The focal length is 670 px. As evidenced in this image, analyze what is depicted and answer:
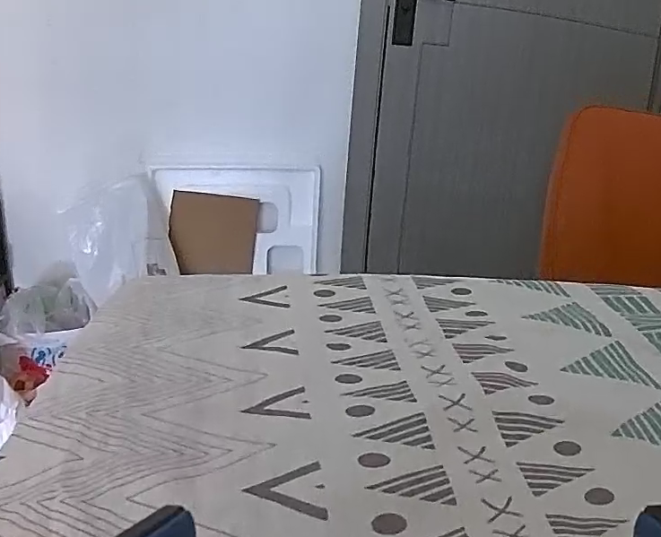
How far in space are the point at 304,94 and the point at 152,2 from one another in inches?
19.01

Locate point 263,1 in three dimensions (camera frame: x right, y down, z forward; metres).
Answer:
(-0.188, -0.695, 1.635)

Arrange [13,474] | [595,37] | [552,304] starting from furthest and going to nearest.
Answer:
[595,37] > [552,304] > [13,474]

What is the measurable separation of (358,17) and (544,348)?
4.478 feet

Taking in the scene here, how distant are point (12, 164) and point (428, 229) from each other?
120.8 centimetres

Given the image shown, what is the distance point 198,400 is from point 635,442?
28.7 cm

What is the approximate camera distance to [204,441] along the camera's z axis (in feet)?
1.254

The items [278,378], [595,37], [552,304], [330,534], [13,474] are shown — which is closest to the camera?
[330,534]

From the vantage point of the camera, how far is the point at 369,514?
33.1 cm

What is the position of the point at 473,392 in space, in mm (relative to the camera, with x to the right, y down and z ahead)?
(95, 83, 436)

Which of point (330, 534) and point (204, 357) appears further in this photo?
point (204, 357)

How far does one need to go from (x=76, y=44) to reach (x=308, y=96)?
650mm

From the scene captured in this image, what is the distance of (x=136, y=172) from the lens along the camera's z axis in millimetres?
1774

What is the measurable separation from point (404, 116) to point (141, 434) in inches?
58.53

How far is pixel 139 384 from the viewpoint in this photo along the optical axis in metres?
0.440

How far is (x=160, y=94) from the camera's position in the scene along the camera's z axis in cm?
170.7

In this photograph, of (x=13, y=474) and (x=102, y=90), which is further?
(x=102, y=90)

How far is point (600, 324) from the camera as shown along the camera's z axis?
545 millimetres

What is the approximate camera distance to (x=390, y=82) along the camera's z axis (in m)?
1.713

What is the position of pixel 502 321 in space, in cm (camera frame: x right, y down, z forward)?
(14.4, 4.3, 54.6)

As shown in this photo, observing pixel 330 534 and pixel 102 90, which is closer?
pixel 330 534

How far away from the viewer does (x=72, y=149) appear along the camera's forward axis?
5.710 feet

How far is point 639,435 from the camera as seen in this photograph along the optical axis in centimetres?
39.7
